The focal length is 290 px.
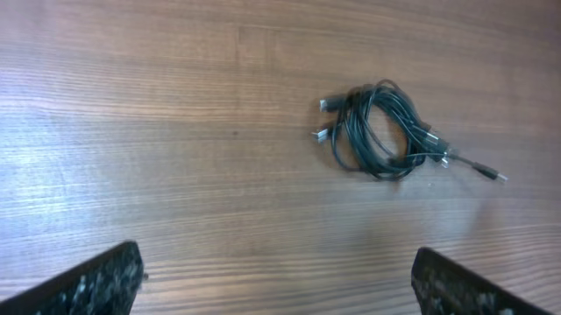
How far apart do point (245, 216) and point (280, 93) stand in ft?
0.408

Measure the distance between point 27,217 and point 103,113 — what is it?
0.094 m

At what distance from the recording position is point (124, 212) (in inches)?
8.85

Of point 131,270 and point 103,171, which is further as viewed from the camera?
point 103,171

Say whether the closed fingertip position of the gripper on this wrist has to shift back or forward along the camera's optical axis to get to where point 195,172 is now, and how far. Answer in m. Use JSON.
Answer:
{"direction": "forward", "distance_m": 0.150}

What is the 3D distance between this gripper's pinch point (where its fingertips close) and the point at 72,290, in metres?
0.056

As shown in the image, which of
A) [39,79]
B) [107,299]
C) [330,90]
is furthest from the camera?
[330,90]

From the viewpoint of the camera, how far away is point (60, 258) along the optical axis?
208 mm

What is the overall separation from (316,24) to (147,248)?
0.905ft

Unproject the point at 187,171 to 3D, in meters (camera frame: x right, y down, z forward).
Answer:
(-0.081, 0.012, 0.244)

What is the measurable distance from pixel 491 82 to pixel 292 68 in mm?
280

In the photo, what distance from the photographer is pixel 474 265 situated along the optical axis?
31.4cm

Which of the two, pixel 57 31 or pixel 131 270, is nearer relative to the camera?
pixel 131 270

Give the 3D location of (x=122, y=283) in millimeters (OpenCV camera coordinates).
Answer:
(-47, 37, 84)

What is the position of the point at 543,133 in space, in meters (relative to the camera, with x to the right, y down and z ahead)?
(0.358, -0.034, 0.385)

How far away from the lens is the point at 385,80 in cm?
32.3

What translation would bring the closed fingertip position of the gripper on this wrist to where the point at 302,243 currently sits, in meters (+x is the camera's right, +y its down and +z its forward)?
(0.021, 0.045, 0.167)

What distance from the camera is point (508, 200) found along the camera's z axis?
0.345 meters

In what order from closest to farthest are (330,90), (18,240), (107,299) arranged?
(107,299) < (18,240) < (330,90)

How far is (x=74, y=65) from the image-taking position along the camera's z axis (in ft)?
0.766

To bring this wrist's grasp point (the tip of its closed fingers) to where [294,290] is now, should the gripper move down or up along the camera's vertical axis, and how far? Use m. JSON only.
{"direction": "down", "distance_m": 0.084}

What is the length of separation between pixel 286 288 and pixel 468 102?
314mm

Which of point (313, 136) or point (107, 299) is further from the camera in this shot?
point (313, 136)

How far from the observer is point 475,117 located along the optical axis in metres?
0.354

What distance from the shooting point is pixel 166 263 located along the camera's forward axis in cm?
22.7

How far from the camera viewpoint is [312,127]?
0.286 meters

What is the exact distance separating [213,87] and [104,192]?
0.415 ft
